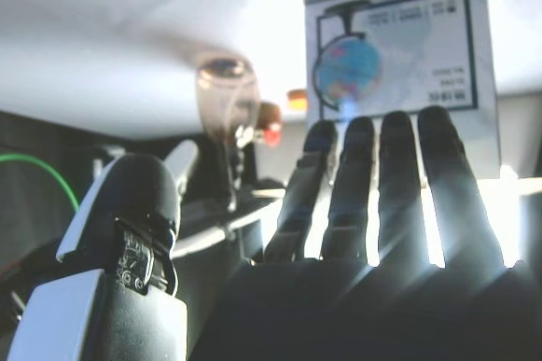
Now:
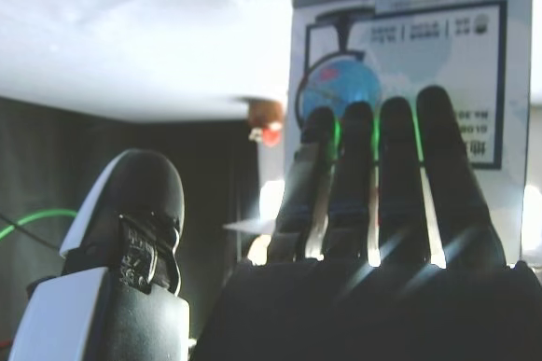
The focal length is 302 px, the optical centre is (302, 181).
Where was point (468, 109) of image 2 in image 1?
[448, 67]
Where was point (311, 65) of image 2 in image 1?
[323, 47]
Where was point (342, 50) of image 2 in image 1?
[348, 33]
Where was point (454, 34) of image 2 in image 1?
[432, 14]
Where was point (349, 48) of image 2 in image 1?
[352, 31]
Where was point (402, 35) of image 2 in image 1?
[393, 18]
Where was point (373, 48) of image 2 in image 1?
[372, 29]
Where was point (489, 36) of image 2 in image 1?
[458, 14]
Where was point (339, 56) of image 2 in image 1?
[345, 37]
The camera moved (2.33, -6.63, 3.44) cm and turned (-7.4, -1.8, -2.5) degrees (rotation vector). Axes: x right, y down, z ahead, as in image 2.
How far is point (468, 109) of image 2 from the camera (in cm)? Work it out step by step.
Match in image 1: (448, 67)
Lens distortion: small
Without the rotation = (448, 67) rotated by (7.4, 1.8, 2.5) degrees = (475, 25)
Disparity in y = 25 - 109 = -84 px
Pixels from centre = 25 - 181 = -156 px
Depth = (focal length * move down - pixels from centre * move ahead) / disparity = (302 * (-6.63) - (-156) * 3.44) / (-84) = (-2002.26 - (-536.64)) / (-84) = -1465.62 / (-84) = 17.4 cm
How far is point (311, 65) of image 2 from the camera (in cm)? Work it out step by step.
Match in image 1: (323, 47)
Lens distortion: small
Without the rotation = (323, 47) rotated by (7.4, 1.8, 2.5) degrees = (342, -2)
Disparity in y = -2 - 65 = -67 px
Pixels from centre = -2 - 181 = -183 px
Depth = (focal length * move down - pixels from centre * move ahead) / disparity = (302 * (-6.63) - (-183) * 3.44) / (-67) = (-2002.26 - (-629.52)) / (-67) = -1372.74 / (-67) = 20.5 cm
